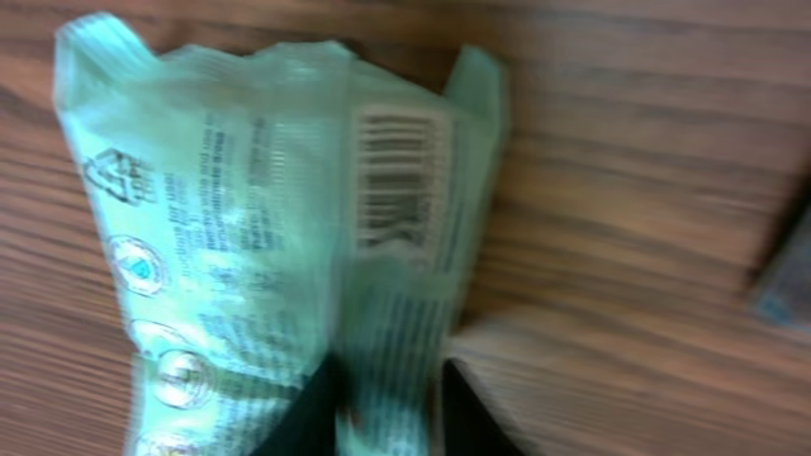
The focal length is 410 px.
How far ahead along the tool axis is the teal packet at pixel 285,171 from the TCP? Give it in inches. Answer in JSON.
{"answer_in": 0.5}

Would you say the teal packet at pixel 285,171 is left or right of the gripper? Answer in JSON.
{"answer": "left"}

